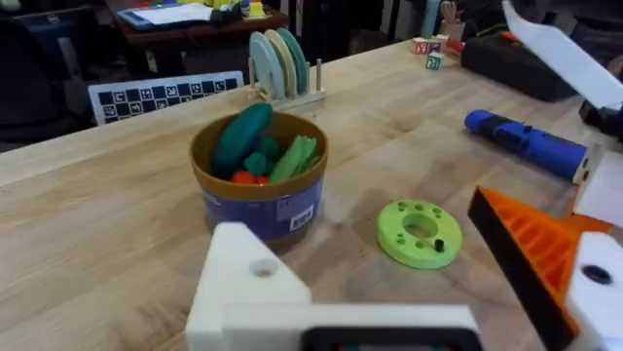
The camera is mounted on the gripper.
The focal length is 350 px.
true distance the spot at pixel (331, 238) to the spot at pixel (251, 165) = 12cm
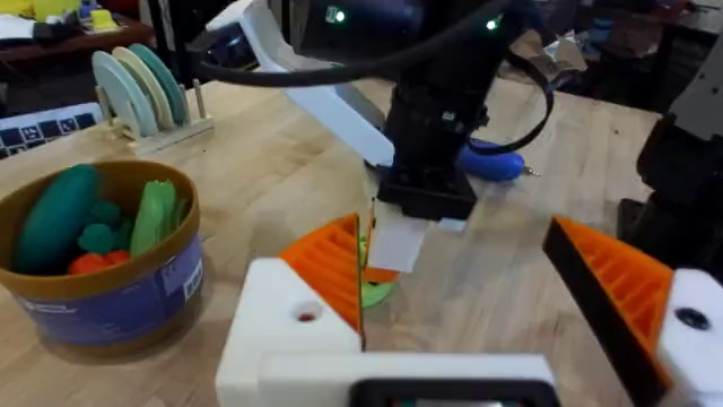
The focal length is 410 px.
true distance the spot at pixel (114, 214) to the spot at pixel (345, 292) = 26cm
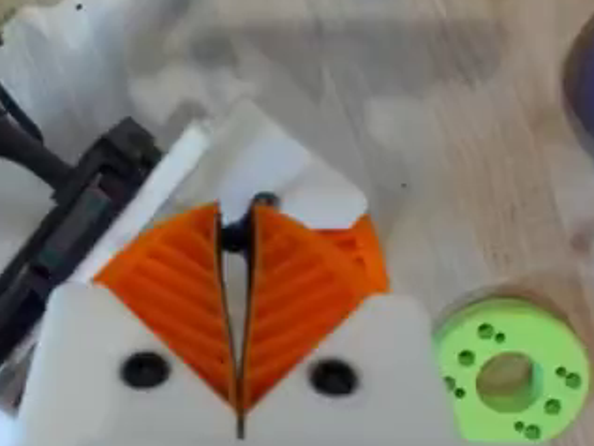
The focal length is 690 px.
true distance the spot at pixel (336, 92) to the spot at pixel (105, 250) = 22cm
